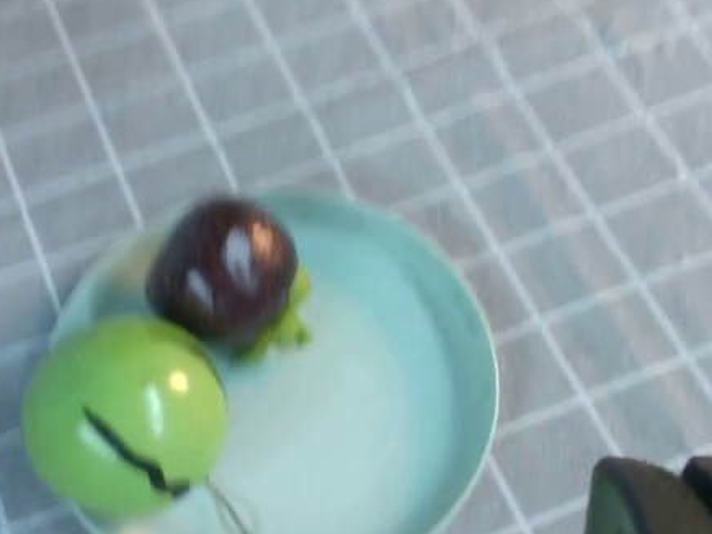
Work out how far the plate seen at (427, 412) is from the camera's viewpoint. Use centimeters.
42.8 cm

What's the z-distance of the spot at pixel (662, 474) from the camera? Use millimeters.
108 mm

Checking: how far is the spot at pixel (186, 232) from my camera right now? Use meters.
0.400 m

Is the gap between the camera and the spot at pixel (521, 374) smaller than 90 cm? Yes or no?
yes

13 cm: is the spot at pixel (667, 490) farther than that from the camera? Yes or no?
no

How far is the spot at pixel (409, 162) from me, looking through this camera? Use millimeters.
500 mm

